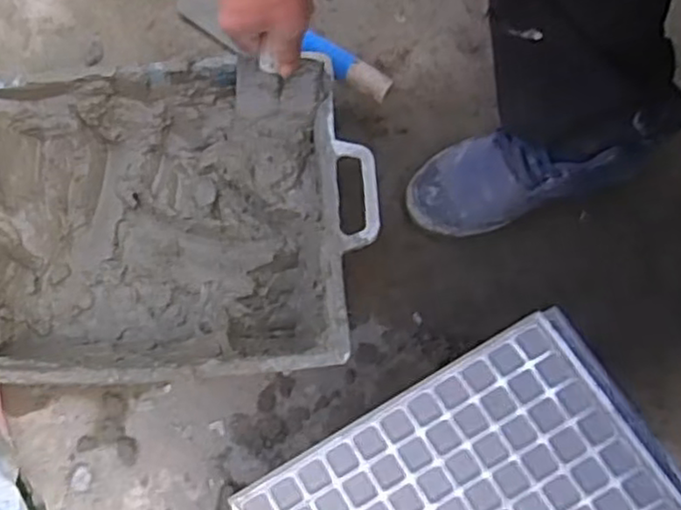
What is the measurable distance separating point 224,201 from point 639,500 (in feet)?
1.496

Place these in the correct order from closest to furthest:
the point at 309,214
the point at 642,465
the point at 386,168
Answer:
the point at 642,465, the point at 309,214, the point at 386,168

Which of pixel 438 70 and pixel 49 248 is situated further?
pixel 438 70

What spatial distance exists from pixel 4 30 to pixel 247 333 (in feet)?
1.727

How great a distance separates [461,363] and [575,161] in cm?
23.6

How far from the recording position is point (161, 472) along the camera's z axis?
688 mm

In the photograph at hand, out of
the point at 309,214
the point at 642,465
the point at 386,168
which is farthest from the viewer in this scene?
the point at 386,168

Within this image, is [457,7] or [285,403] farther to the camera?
[457,7]

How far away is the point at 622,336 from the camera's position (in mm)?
732

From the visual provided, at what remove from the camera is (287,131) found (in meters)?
0.705

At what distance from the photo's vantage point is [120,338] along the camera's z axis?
0.714 meters

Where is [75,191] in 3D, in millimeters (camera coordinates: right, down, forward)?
(-303, -72, 741)

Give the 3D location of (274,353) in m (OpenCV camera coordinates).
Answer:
(-0.063, 0.091, 0.631)

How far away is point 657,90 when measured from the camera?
619 millimetres

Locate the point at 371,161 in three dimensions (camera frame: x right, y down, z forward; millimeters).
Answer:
(28, -91, 671)

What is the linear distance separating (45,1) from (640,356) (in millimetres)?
816

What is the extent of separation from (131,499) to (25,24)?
23.97 inches

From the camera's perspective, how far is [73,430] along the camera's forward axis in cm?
69.5

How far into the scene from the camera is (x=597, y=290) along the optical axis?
2.494ft

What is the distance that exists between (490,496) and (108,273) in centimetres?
44.2

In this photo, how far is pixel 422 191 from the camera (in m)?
0.733

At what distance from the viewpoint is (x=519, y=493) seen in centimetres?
55.2

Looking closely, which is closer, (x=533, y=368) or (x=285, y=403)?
(x=533, y=368)
